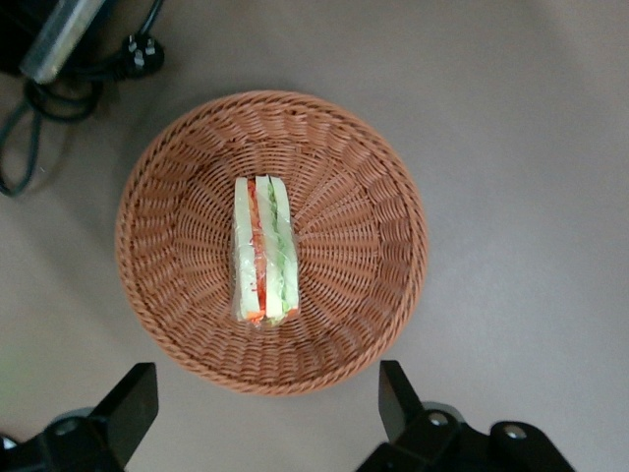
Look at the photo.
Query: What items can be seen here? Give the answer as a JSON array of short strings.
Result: ["wicker basket", "wrapped sandwich", "black gripper fingers", "dark cable", "metallic object", "pale surface"]
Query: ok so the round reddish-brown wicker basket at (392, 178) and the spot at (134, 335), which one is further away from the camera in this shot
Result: spot at (134, 335)
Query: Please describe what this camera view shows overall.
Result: A wrapped sandwich with white bread and red and green filling lies in a round woven basket on a pale, plain surface. Dark gripper fingers show along the bottom edge, and a dark cable and a metallic object are at the top left.
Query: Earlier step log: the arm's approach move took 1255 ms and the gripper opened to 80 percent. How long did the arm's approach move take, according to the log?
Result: 1255 ms
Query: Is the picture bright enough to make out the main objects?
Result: Yes, clearly bright enough
